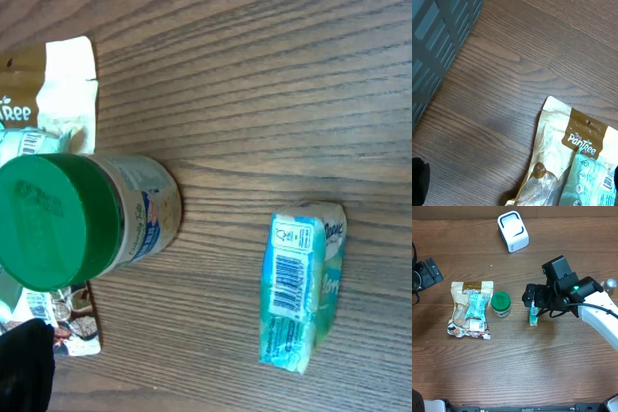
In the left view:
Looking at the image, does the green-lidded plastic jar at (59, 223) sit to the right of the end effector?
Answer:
nope
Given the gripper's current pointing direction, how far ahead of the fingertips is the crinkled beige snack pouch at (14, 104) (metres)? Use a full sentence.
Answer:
The fingertips would come level with the crinkled beige snack pouch at (14, 104) after a forward move of 0.196 m.
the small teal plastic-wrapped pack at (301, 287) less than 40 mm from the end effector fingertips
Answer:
nope
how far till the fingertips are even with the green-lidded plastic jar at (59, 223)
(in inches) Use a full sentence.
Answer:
The along-axis distance from the fingertips to the green-lidded plastic jar at (59, 223) works out to 3.0 in.
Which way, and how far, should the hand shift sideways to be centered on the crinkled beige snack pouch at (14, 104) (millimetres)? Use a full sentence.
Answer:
The sideways correction needed to align the end effector with the crinkled beige snack pouch at (14, 104) is 170 mm to the left.
